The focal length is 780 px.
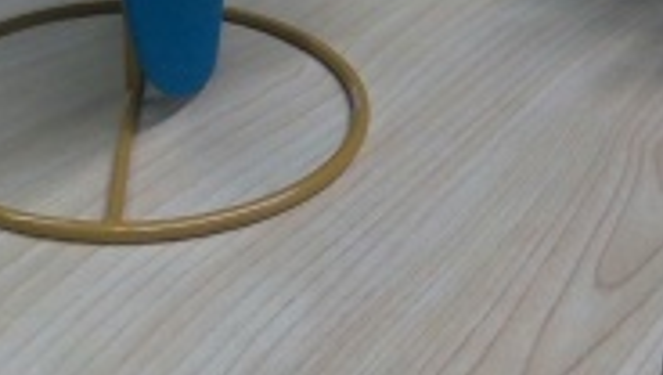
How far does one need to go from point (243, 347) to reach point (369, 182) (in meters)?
0.08

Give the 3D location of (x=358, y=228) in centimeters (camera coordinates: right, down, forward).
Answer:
(0.7, 1.2, 22.2)

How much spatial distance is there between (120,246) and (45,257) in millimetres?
20

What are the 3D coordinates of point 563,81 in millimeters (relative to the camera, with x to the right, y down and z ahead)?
(86, -40, 311)

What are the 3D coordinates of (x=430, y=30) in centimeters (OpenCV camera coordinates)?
(4.0, -6.6, 33.9)

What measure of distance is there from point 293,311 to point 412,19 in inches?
7.54

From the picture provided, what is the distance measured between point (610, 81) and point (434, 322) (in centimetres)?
16.2

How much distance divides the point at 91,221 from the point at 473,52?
0.594ft

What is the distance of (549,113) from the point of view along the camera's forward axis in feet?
0.95

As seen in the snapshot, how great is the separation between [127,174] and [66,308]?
57 millimetres

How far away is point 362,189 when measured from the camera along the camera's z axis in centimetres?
23.7

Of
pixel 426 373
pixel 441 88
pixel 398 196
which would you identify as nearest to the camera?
pixel 426 373

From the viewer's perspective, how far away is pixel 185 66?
9.82 inches

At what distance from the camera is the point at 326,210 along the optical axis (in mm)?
226

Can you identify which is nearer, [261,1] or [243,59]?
[243,59]

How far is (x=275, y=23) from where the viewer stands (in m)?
0.32

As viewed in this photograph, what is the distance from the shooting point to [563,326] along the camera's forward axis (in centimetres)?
19.9

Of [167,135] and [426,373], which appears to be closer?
[426,373]

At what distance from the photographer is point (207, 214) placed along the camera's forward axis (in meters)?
0.21

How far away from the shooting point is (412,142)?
262 mm

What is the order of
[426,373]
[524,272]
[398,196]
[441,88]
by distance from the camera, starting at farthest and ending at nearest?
[441,88] > [398,196] > [524,272] > [426,373]

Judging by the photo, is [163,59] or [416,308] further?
[163,59]

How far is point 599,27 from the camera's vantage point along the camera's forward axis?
359mm
